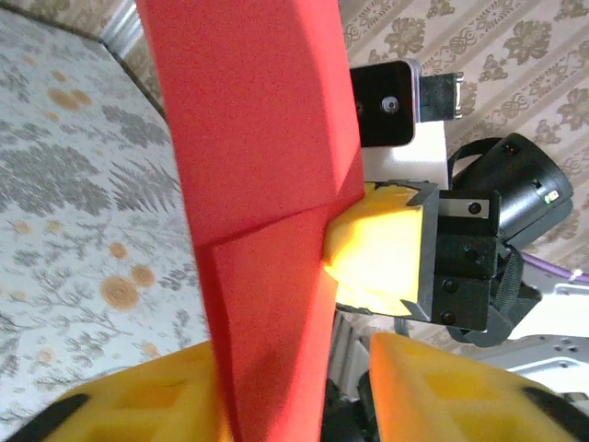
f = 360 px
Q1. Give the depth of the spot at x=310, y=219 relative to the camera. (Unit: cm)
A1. roughly 10.6 centimetres

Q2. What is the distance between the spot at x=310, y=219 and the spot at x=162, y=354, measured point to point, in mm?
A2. roughly 317 millimetres

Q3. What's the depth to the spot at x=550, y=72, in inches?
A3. roughly 23.2 inches

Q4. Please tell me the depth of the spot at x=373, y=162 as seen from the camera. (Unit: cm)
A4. roughly 19.4 centimetres

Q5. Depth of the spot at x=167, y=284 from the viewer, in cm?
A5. roughly 42.2 centimetres

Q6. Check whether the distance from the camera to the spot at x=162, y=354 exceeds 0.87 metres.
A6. no

